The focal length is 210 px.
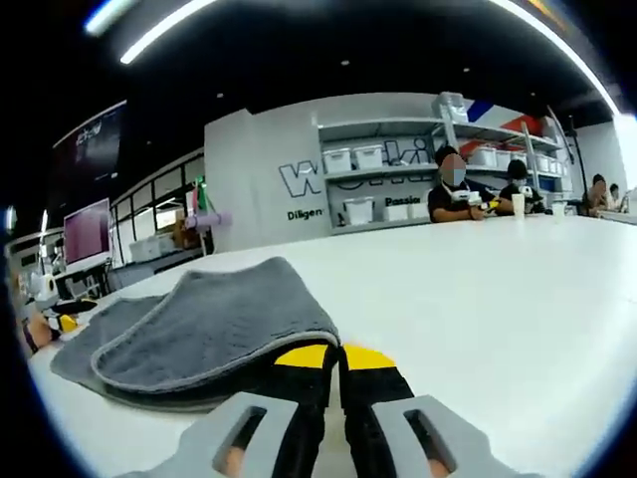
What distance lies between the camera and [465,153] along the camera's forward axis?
2282 mm

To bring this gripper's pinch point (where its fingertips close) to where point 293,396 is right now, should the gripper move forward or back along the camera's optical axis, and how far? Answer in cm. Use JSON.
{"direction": "back", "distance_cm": 6.6}

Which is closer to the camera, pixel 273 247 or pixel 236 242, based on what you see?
pixel 273 247

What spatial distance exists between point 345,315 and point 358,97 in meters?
3.197

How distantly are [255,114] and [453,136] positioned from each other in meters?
2.731

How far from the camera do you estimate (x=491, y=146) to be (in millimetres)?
2355

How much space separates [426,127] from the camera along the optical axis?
7.094 feet

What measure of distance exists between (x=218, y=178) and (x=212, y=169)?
18.8 centimetres

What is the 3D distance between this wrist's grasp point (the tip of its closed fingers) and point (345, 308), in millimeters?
125

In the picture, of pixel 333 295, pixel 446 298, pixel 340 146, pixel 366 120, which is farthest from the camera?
pixel 340 146

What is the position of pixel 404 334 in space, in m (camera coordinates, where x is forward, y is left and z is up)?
(0.175, -0.068, -0.077)

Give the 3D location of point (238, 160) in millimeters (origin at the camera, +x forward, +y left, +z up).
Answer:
(2502, 1269, 1224)

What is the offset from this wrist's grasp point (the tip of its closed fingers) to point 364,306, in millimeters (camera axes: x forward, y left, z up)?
(121, -30, -13)

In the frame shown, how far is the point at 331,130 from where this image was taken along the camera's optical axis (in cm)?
210.6

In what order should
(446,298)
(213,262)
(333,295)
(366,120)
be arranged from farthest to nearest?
(366,120) > (213,262) > (333,295) > (446,298)

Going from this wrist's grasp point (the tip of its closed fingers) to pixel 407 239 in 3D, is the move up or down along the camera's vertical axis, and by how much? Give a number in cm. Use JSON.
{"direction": "up", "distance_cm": 9.0}

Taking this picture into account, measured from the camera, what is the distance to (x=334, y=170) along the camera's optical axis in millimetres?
2075

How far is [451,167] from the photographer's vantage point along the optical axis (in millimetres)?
1261

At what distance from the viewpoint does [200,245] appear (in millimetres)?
2550

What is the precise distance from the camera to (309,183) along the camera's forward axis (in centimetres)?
270.4

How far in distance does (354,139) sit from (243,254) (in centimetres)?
230.0

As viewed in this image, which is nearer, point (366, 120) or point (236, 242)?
point (366, 120)

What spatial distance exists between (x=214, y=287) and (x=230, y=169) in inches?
108.80

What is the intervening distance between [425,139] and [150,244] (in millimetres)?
3760

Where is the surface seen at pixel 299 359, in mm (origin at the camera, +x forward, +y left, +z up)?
(90, 15, -52)

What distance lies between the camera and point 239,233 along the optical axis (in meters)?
2.659

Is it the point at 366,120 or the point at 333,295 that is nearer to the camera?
the point at 333,295
